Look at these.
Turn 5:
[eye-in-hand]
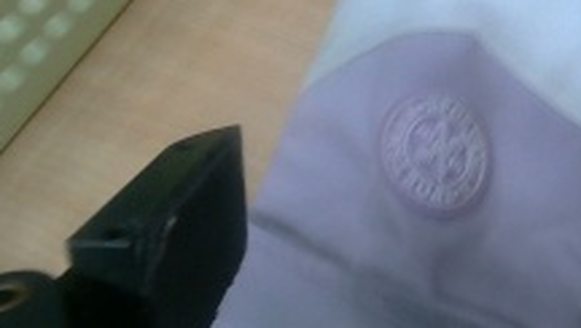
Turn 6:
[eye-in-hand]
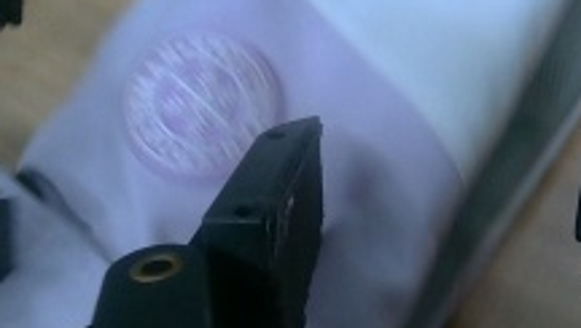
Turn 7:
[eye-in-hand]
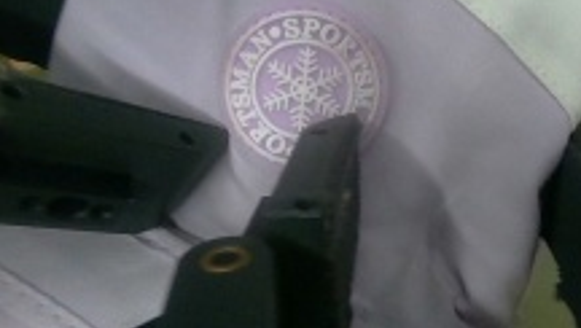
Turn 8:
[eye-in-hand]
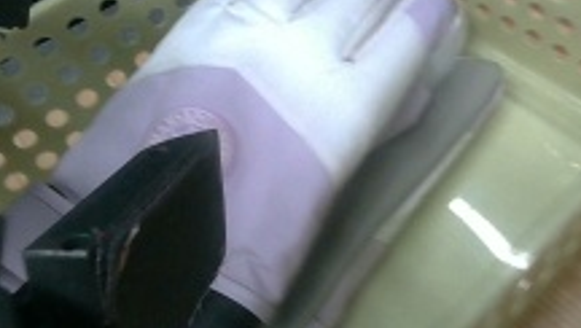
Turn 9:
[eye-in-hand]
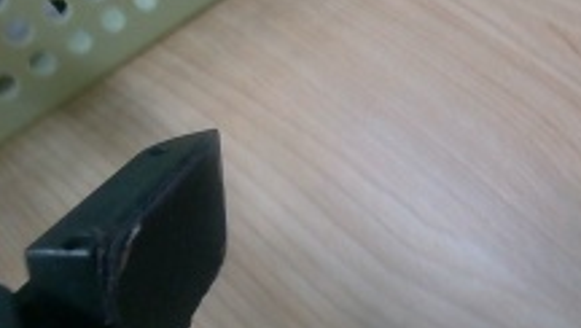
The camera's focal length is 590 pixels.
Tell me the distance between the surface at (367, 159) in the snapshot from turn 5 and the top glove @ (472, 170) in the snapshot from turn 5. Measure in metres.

~0.025 meters

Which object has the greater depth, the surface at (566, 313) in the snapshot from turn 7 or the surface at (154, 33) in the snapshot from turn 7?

The surface at (566, 313) in the snapshot from turn 7.

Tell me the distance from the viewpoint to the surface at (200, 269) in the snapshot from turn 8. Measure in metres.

I'd say 0.085 meters.

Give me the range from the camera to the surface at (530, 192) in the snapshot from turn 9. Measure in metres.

Its depth is about 0.178 meters.

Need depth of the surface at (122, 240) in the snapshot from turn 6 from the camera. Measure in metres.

Estimated at 0.101 meters.

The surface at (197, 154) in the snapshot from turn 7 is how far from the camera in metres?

0.092 meters.

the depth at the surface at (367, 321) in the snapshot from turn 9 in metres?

Maybe 0.168 meters.

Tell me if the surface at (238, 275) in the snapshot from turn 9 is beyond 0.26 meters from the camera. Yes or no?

no

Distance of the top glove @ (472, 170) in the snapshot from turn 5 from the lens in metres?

That's 0.129 meters.

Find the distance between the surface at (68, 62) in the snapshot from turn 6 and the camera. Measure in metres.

That's 0.237 meters.

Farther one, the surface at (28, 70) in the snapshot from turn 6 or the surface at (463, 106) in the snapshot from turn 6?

That would be the surface at (28, 70) in the snapshot from turn 6.

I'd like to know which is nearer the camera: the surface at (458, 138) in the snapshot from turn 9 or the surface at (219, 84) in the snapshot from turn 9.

The surface at (458, 138) in the snapshot from turn 9 is closer.

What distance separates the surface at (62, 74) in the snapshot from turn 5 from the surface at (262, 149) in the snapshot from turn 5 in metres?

Roughly 0.106 meters.

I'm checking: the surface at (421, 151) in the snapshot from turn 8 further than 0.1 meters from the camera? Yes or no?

yes

